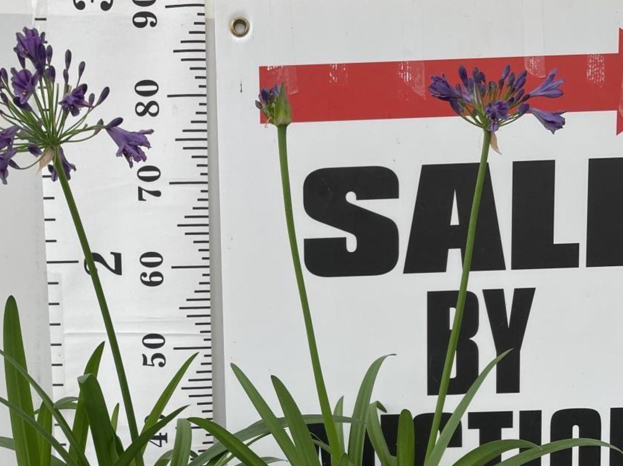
1. The purple agapanthus flower head @ (x=27, y=117) and the tall green flower stem @ (x=303, y=294): distance?
0.33 m.
2. Depth to the purple agapanthus flower head @ (x=27, y=117), please.
1.24 m.
